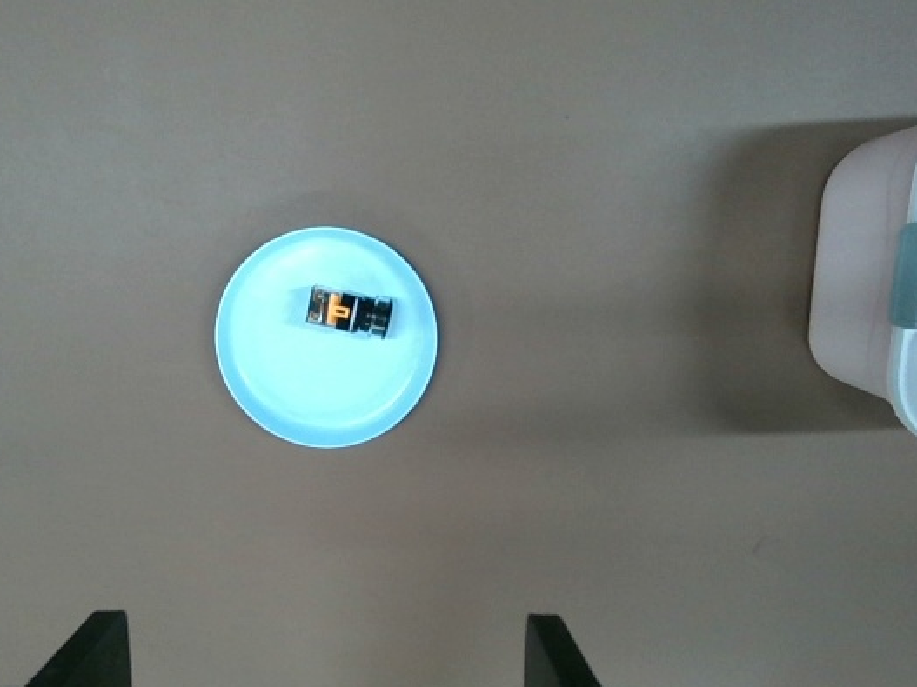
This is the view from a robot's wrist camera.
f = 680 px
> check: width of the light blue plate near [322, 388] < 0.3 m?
yes
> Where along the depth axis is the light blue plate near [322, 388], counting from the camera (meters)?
0.585
